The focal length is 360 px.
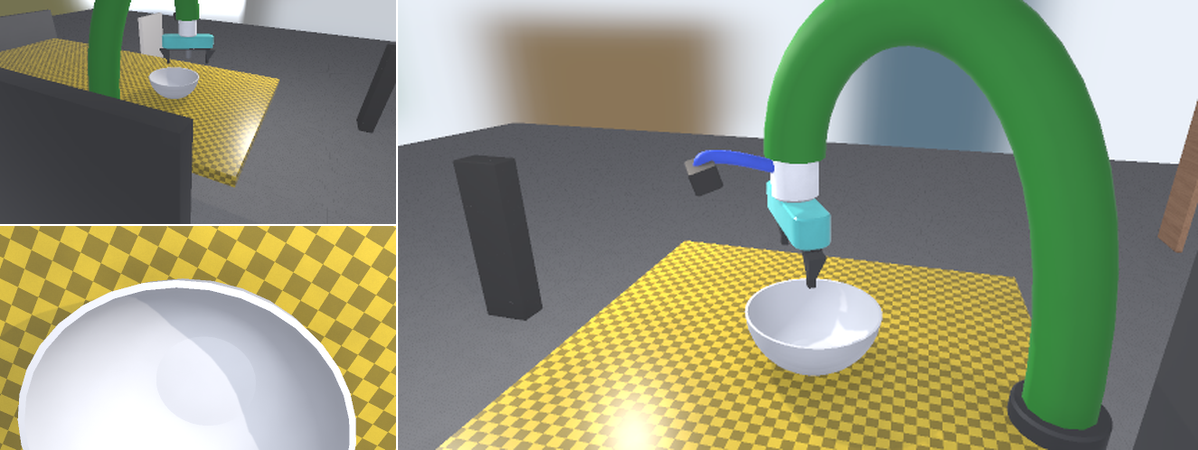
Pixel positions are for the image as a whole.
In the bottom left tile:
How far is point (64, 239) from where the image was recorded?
0.699 feet

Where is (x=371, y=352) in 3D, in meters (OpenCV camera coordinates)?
(0.106, 0.009, 0.208)

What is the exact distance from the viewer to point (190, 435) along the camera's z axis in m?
0.24

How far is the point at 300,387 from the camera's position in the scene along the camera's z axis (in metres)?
0.20

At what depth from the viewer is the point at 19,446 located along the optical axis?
0.27m

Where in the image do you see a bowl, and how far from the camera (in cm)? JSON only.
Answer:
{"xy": [189, 412], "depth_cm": 23.7}

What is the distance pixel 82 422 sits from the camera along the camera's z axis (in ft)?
0.71

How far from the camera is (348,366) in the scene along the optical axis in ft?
0.70

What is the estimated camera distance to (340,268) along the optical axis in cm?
19.3

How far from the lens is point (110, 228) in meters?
0.21
